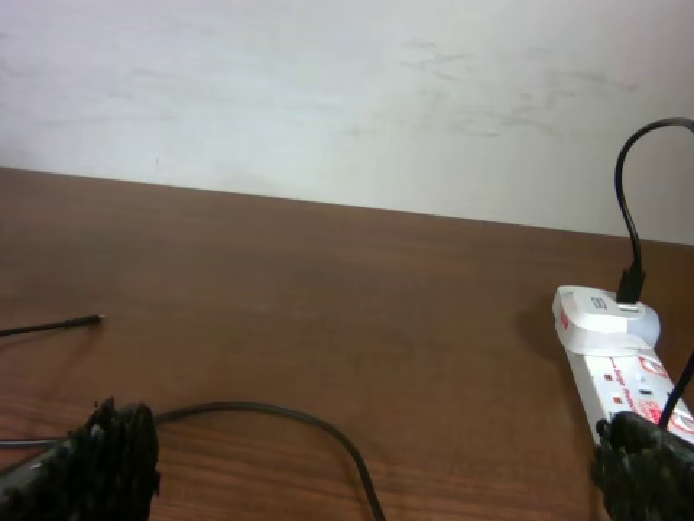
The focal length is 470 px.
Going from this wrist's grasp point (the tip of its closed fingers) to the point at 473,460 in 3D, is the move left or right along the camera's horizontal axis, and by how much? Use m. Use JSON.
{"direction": "right", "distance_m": 0.073}

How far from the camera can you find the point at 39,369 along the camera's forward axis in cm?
35.2

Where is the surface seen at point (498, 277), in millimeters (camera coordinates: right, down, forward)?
(162, 18, 490)

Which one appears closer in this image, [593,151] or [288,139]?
[593,151]

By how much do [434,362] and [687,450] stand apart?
0.30 meters

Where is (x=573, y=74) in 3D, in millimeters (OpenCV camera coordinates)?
(251, -206, 498)

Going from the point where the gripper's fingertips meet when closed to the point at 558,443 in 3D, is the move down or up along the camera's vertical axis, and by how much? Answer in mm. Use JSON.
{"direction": "down", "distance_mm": 88}

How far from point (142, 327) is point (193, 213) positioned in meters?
0.23

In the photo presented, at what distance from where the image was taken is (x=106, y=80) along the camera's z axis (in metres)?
0.61

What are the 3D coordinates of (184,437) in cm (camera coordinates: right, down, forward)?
(-10.1, 11.1, 30.2)

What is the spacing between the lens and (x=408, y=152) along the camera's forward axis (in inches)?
22.89

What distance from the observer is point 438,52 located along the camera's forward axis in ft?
1.70

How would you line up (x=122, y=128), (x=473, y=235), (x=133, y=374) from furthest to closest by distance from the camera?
1. (x=122, y=128)
2. (x=473, y=235)
3. (x=133, y=374)

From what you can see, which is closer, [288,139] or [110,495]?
[110,495]

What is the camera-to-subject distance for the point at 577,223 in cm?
58.6

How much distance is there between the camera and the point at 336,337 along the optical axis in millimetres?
392

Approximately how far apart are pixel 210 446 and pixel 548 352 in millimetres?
272

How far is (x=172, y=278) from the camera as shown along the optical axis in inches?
18.30

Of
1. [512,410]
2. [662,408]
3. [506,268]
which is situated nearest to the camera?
[662,408]

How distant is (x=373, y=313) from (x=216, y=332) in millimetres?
135

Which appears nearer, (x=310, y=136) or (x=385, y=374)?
(x=385, y=374)

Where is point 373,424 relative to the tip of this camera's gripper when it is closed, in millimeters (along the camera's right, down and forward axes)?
(11, 76, 220)

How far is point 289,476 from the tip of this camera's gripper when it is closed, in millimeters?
211

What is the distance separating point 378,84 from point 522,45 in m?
0.17

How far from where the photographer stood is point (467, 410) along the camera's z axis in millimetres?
326

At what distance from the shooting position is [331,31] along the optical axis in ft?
1.74

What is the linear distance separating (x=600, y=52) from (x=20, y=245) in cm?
64.5
